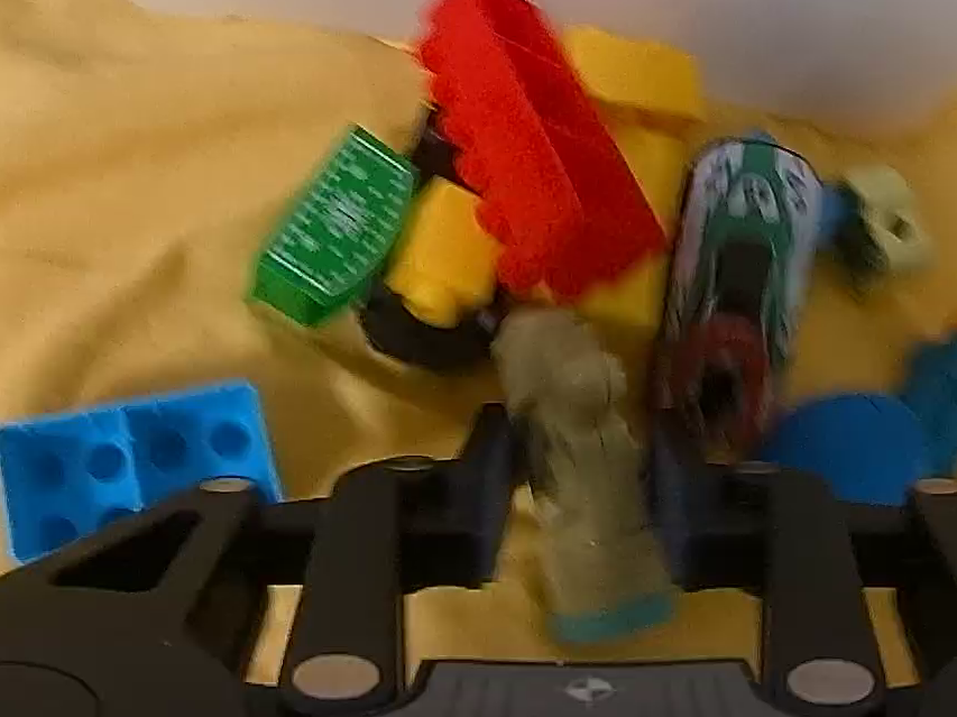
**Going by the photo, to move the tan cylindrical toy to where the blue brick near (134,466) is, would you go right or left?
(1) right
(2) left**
2

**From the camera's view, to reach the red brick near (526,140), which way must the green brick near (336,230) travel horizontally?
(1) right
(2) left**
1

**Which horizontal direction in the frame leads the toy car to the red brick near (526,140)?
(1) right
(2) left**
2

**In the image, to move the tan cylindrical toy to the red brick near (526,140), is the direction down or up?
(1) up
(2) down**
1

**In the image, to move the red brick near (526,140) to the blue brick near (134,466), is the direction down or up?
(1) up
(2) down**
2

